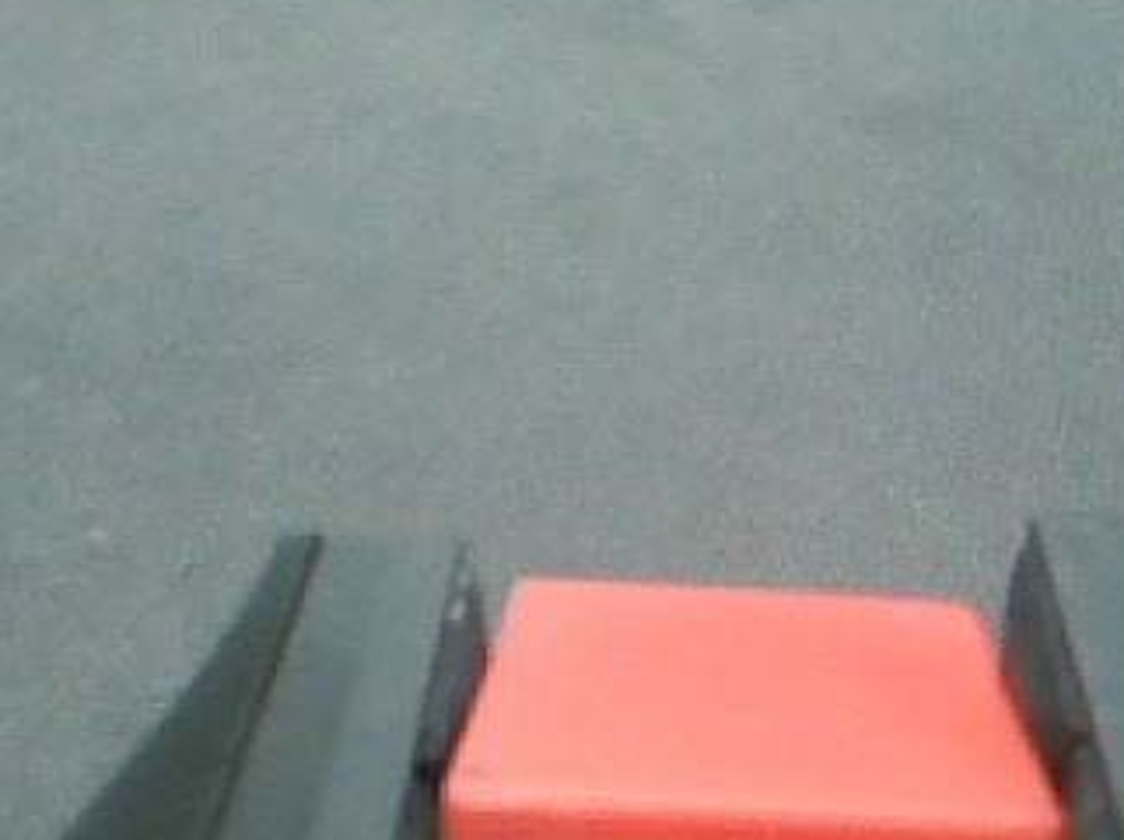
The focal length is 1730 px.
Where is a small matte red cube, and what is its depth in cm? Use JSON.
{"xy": [751, 820], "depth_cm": 9.2}
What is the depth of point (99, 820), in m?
0.09
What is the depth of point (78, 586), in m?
0.47
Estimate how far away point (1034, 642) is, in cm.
10.3
